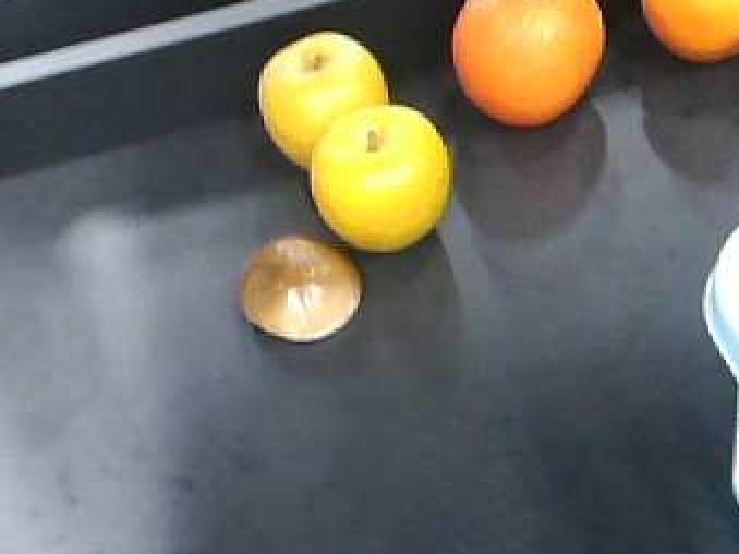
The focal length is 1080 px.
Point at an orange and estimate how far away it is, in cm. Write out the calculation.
Pixel: (528, 25)
Edges: (464, 0), (589, 83)
Size in pixels = sqrt((589 - 464)**2 + (83 - 0)**2) = 150 px
Real size ~ 9.1 cm
Depth = focal length * real size / size in pixels = 1080 * 9.1 / 150 = 65.5 cm
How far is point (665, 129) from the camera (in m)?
0.673
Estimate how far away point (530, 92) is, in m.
0.653
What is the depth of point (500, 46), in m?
0.642
